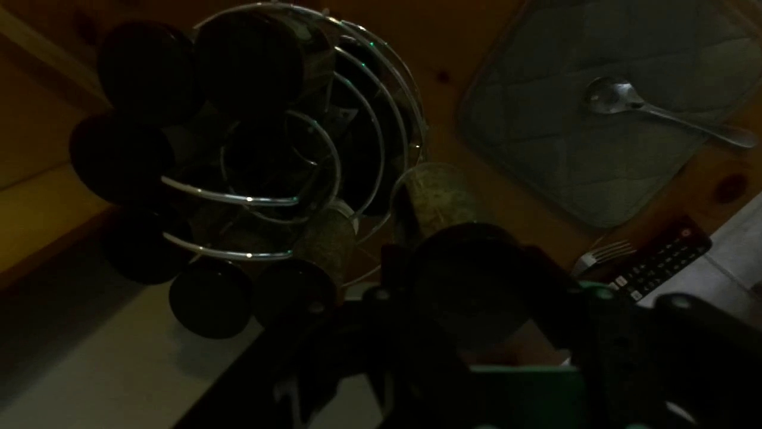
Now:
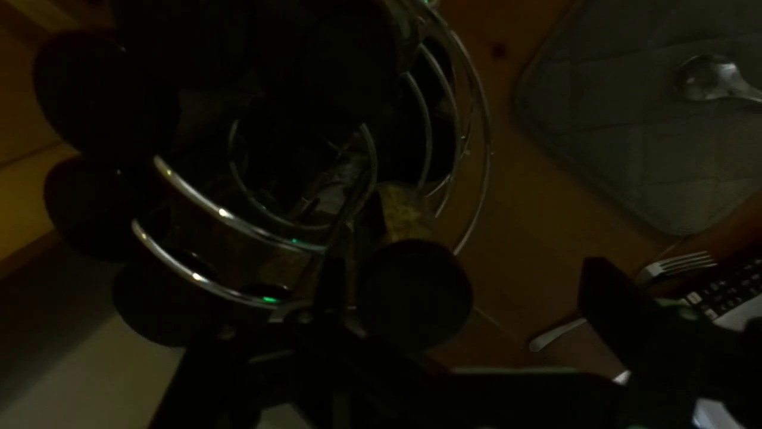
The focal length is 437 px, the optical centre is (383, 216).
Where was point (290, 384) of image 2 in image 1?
on the gripper
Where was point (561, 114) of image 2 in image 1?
[497, 128]
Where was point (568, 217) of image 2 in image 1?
[512, 216]
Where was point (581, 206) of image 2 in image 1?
[521, 206]
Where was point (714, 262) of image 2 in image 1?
[634, 249]
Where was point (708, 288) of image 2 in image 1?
[632, 272]
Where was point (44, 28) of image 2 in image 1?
[47, 66]
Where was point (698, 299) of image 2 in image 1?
[624, 282]
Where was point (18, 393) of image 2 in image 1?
[32, 381]
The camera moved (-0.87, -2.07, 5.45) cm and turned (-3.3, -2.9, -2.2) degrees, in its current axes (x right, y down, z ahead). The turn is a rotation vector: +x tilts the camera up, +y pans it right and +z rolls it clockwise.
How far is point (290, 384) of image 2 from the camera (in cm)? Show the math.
In image 1: it moves with the camera, so can't triangulate
Estimated depth ~ 11.5 cm
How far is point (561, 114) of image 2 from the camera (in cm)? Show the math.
In image 1: (497, 128)
Lens distortion: small
Corrected for the turn = (497, 128) rotated by (3.3, 2.9, 2.2) degrees = (527, 105)
Disparity in x = 527 - 561 = -34 px
Pixels from centre = 527 - 383 = 144 px
Depth = (focal length * move right - pixels from centre * move ahead) / disparity = (437 * (-0.87) - 144 * 5.45) / (-34) = (-380.19 - 784.8) / (-34) = -1164.99 / (-34) = 34.3 cm
